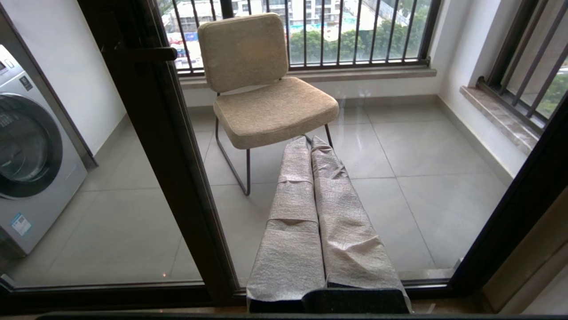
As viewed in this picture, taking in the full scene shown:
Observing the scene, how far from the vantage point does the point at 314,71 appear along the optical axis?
2.187 meters

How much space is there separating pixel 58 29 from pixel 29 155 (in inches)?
30.50

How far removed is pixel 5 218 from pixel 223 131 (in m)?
1.257

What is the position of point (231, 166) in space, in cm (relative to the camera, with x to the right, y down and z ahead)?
(-33.9, -1.0, 184.0)

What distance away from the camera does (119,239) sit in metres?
1.472

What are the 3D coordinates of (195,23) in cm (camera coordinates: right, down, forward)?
(-62.7, -101.0, 200.9)

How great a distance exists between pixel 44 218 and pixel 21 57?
80.0cm

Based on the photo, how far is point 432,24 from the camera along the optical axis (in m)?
2.045

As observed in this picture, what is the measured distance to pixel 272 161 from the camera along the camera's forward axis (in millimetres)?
1859

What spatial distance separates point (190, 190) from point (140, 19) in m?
0.377

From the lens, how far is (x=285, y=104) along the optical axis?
1.632 metres

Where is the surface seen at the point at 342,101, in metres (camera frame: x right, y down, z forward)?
(0.448, -0.521, 2.268)

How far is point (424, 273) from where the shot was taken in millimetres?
1231

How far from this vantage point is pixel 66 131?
163.1cm

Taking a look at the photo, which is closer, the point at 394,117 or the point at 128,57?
the point at 128,57

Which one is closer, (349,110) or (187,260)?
(187,260)

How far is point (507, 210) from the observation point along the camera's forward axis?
28.72 inches

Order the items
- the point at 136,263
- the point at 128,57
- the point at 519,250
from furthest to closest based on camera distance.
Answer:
the point at 136,263 → the point at 519,250 → the point at 128,57

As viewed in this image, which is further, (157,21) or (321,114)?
(321,114)

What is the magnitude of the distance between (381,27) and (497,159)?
1.157 m

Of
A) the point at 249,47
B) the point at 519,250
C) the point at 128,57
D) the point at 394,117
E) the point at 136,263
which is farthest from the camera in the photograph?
the point at 394,117

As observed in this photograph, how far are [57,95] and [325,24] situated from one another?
1.721 metres

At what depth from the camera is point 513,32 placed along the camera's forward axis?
164.9 centimetres
